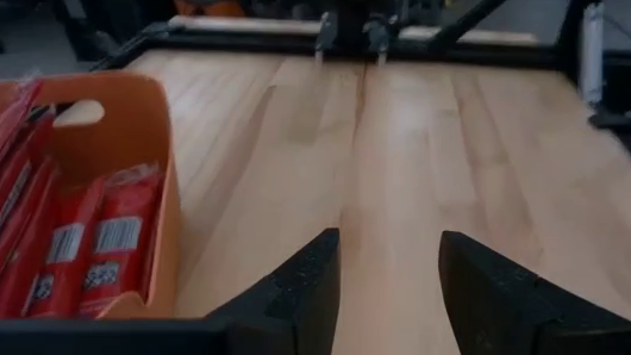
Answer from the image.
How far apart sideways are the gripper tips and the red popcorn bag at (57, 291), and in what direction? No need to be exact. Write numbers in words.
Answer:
Eight inches left.
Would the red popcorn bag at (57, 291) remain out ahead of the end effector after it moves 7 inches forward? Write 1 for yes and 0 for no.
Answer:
0
